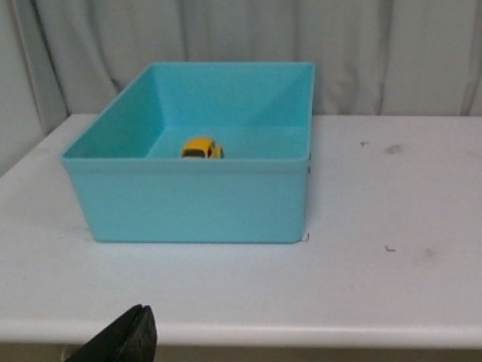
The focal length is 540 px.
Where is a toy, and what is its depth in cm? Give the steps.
Position in the image: (201, 146)
Endpoints: (182, 147), (222, 147)
Size in pixels = 222 − 182 = 40 px
True size ≈ 5.0 cm
Depth = focal length × true size ÷ size in pixels = 540 × 5.0 ÷ 40 = 67.5 cm
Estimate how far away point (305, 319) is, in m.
0.47
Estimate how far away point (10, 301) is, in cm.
48.7
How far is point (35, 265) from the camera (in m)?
0.53
